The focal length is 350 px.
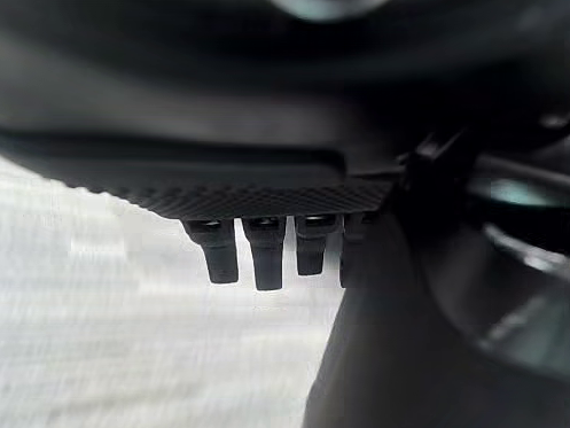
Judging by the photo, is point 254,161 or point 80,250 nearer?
point 254,161

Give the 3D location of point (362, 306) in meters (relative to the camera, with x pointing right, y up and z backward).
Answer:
(0.015, -0.018, -0.064)

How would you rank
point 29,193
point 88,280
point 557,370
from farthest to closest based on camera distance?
point 29,193 → point 88,280 → point 557,370

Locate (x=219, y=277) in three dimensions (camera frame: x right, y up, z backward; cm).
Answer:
(-3.1, -3.1, -16.5)

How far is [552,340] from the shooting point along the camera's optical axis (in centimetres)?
4.6

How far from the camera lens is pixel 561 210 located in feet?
0.166

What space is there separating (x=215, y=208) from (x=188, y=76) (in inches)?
1.75

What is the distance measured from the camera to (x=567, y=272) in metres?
0.046

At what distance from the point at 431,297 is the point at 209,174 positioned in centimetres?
4.4

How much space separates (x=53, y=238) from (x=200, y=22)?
451mm

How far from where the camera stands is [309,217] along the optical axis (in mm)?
111

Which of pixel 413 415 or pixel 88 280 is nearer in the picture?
pixel 413 415

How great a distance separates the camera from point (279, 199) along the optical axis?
7.9 cm

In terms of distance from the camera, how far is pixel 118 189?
0.070m

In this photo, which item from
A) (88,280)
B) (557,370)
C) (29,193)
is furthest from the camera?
(29,193)

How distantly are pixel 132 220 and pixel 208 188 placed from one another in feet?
1.551

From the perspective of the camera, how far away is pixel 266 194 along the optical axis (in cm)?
7.6

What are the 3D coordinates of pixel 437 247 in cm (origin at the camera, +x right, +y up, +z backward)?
(2.5, -0.6, -5.5)

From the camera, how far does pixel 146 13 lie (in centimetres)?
3.9

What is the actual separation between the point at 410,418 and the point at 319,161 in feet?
0.153

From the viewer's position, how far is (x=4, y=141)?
0.055 m
